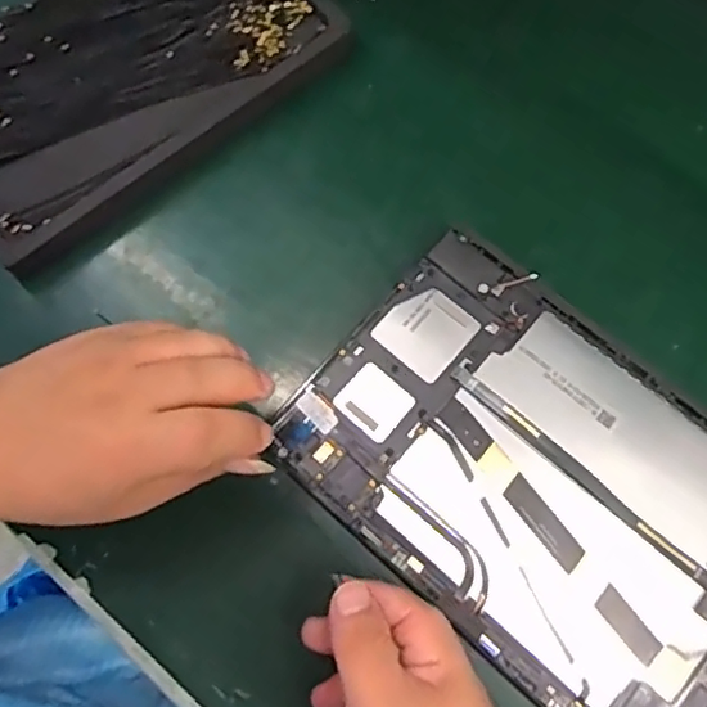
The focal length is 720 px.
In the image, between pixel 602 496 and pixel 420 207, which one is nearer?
pixel 602 496

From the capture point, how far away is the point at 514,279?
1.221 feet

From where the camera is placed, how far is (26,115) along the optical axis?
0.43 metres

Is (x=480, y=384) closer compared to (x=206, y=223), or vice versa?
(x=480, y=384)

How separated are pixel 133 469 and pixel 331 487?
0.11m

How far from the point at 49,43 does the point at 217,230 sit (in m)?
0.17

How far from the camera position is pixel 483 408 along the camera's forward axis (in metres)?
0.36

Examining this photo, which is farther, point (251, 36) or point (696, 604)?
point (251, 36)

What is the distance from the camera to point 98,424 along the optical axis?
0.28 metres

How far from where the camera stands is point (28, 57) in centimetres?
44.4

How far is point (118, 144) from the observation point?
1.393 feet

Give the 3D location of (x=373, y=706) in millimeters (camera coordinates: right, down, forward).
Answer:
(8, 129, 277)

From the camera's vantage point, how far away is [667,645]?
0.33 m

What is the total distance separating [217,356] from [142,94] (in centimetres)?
21.9

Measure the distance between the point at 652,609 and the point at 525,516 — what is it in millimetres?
68

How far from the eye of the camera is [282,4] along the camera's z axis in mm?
438

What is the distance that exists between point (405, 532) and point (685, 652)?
0.438ft

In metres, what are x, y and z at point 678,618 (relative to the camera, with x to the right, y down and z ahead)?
(0.146, 0.118, 0.327)

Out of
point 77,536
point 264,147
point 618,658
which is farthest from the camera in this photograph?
point 264,147

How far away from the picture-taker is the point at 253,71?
1.422 feet

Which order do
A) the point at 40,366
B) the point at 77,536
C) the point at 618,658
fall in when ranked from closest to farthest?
the point at 40,366
the point at 618,658
the point at 77,536

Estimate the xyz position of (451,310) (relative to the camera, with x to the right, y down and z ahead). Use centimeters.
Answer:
(5.2, -2.3, 37.4)

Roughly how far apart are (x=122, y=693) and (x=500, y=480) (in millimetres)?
228
